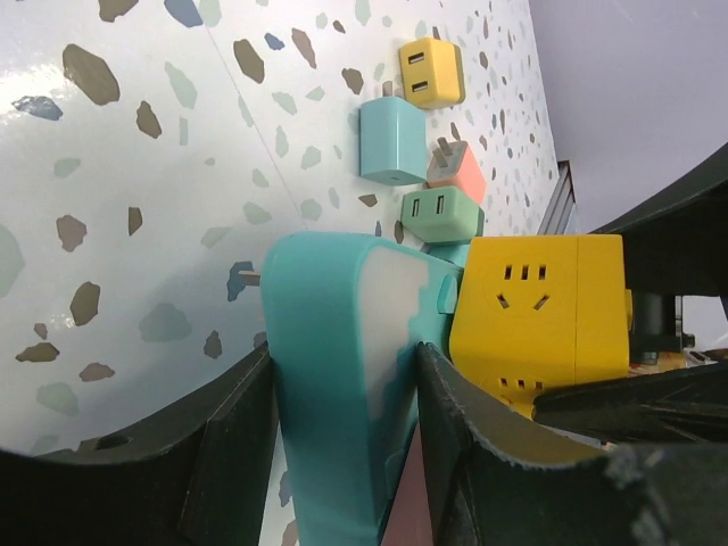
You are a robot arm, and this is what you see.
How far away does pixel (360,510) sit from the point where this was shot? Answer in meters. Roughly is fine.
Approximately 0.13 m.
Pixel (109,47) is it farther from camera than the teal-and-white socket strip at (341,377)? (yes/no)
Yes.
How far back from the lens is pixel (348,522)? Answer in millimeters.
Approximately 133 mm.
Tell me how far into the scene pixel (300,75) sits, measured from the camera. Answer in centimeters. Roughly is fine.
Approximately 22 cm.
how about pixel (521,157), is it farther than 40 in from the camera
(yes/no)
No.
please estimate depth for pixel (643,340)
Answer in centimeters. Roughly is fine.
Approximately 41 cm.
